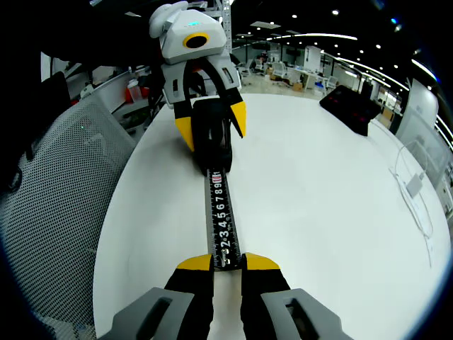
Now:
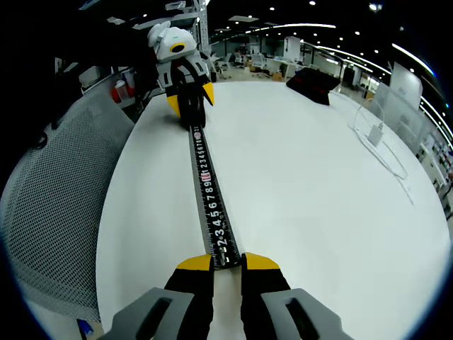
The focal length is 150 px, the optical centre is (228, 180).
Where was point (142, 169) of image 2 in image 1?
[139, 239]
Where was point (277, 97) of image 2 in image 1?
[315, 123]
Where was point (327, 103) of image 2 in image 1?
[365, 134]
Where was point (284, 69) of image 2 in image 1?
[304, 80]
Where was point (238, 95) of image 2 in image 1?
[269, 116]
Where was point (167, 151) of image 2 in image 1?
[174, 212]
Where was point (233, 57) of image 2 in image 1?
[254, 64]
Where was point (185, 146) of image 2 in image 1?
[201, 208]
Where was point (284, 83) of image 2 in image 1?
[316, 102]
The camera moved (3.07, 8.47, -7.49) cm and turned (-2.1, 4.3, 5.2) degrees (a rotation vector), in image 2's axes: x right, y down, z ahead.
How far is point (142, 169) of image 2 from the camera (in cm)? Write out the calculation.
Same point in image 1: (139, 239)
Lens distortion: too large to triangulate
Depth: about 20.4 cm
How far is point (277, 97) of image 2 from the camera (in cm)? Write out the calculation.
Same point in image 1: (315, 123)
Lens distortion: too large to triangulate
Depth: about 40.7 cm
